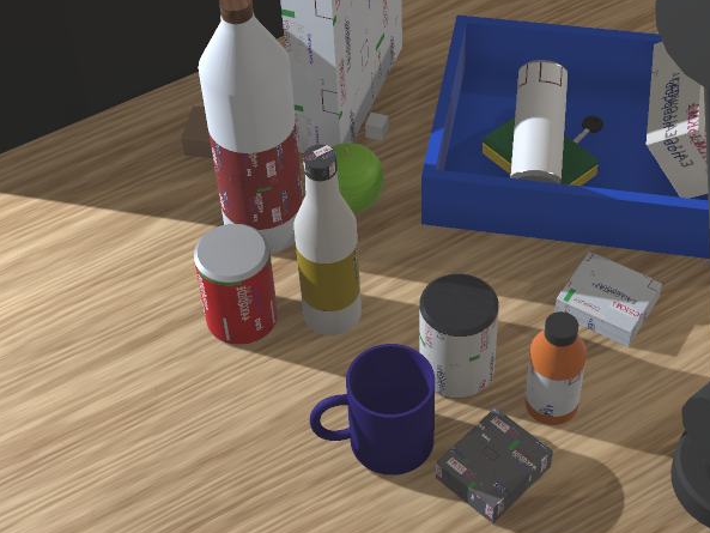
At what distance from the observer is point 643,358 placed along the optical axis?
1360 millimetres

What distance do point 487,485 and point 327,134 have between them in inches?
18.35

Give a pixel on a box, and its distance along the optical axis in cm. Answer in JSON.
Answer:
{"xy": [493, 465], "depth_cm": 125.5}

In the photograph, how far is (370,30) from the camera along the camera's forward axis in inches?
59.74

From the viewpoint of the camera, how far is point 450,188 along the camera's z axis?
4.690 feet

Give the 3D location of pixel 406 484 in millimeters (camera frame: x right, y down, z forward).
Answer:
(48, 203, 1279)

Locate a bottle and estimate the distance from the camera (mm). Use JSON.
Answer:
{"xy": [327, 248], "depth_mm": 1286}

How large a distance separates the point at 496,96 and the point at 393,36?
0.462 feet

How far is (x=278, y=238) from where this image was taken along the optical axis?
4.757 feet

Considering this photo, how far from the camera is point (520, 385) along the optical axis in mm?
1345

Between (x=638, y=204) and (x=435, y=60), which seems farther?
(x=435, y=60)

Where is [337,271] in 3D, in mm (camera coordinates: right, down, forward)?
(-17, 5, 1314)

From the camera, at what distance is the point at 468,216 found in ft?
4.78

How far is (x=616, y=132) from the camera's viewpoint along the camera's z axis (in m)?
1.55

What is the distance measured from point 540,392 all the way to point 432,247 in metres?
0.24

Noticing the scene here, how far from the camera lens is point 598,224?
142.9cm

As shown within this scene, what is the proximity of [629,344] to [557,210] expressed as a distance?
161mm

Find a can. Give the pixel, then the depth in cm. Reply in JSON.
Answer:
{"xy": [459, 333], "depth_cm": 125.4}
